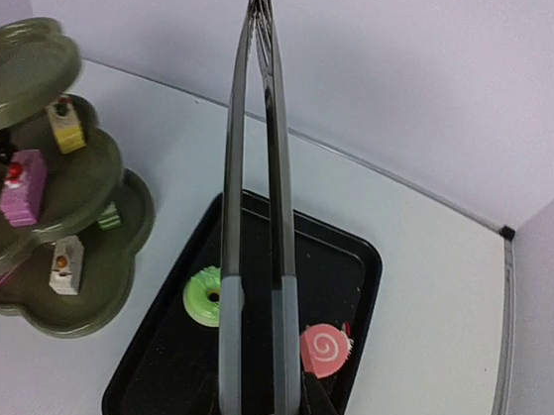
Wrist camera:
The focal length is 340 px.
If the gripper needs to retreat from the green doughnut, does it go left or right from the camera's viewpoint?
right

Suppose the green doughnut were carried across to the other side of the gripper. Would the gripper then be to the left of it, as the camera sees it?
yes

